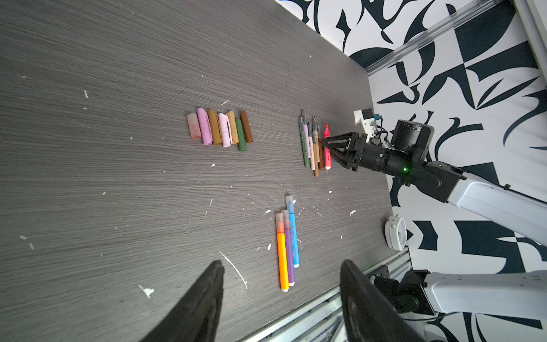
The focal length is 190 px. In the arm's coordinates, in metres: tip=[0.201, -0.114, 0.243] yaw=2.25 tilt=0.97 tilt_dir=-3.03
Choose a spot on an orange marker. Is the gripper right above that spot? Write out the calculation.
Orange marker: pixel (282, 252)
Going straight down, the gripper lands at: (175, 244)
Error right in the image ≈ 0.188 m
Error up in the image ≈ -0.022 m
Image right, in the arm's axes = (cos(yaw), sin(yaw)) = (cos(2.25), sin(2.25)) = (-0.628, 0.778)
Image up, in the arm's axes = (-sin(yaw), cos(yaw)) = (-0.778, -0.628)
Move = error right × image right + error up × image up = 0.188 × (-0.628, 0.778) + (-0.022) × (-0.778, -0.628) = (-0.101, 0.160) m
Target = tip + move = (0.201, -0.114) + (-0.101, 0.160) = (0.100, 0.046) m
Length of the move = √((-0.101)² + 0.160²) = 0.189 m
Lined up (within 0.02 m)? 0.189 ≥ 0.02, so no
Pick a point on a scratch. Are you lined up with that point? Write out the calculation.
Scratch: pixel (246, 289)
Going straight down, the gripper lands at: (175, 244)
Error right in the image ≈ 0.119 m
Error up in the image ≈ -0.071 m
Image right, in the arm's axes = (cos(yaw), sin(yaw)) = (cos(2.25), sin(2.25)) = (-0.628, 0.778)
Image up, in the arm's axes = (-sin(yaw), cos(yaw)) = (-0.778, -0.628)
Move = error right × image right + error up × image up = 0.119 × (-0.628, 0.778) + (-0.071) × (-0.778, -0.628) = (-0.019, 0.137) m
Target = tip + move = (0.201, -0.114) + (-0.019, 0.137) = (0.182, 0.023) m
Length of the move = √((-0.019)² + 0.137²) = 0.138 m
Lined up (within 0.02 m)? 0.138 ≥ 0.02, so no
